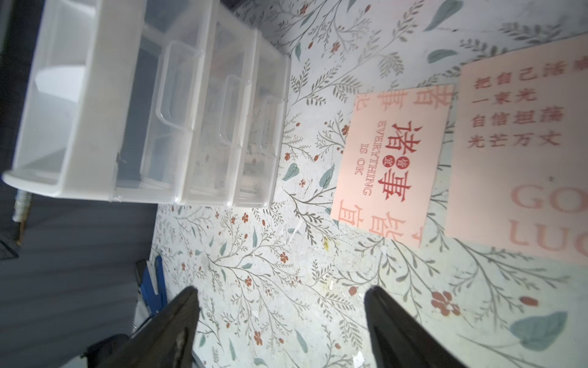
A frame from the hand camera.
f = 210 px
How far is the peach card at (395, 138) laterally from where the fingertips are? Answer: Right 113 millimeters
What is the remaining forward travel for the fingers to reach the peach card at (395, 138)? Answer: 147 millimeters
